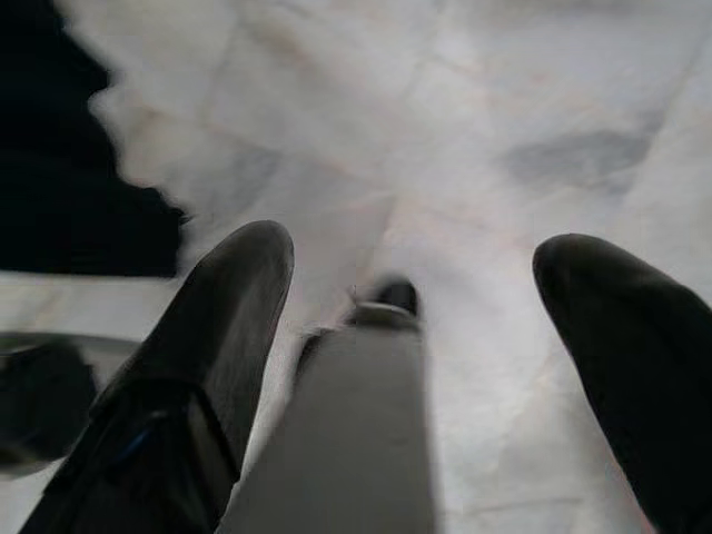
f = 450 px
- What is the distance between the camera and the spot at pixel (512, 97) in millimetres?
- 582 mm
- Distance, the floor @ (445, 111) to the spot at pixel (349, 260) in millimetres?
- 236 mm
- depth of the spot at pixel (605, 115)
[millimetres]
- 569 mm
